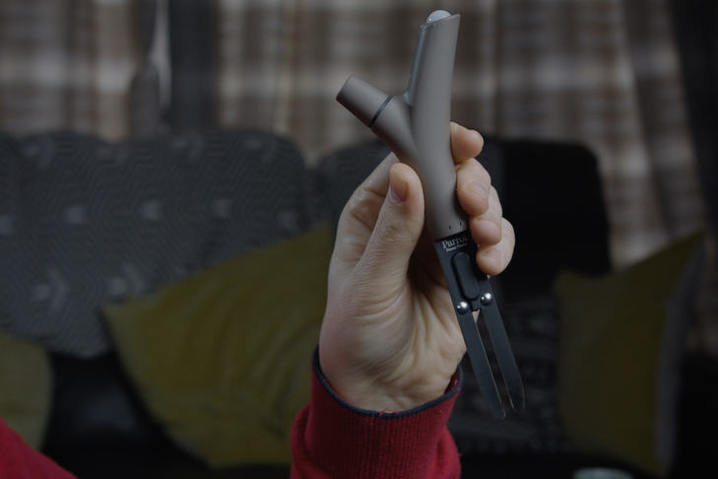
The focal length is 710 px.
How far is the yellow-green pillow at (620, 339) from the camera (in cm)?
115.2
